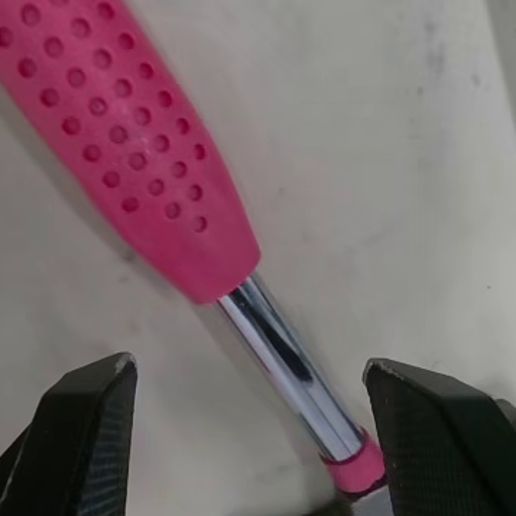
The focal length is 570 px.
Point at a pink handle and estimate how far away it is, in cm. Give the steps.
Location: (62, 44)
Endpoints: (56, 153), (167, 71)
Apparent span = sqrt((167 - 56)**2 + (153 - 71)**2) = 138 px
Actual span ~ 2.1 cm
Distance = focal length * actual span / apparent span = 570 * 2.1 / 138 = 8.7 cm
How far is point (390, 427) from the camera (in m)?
0.099
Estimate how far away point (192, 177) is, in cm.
9.1
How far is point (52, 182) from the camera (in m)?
0.092
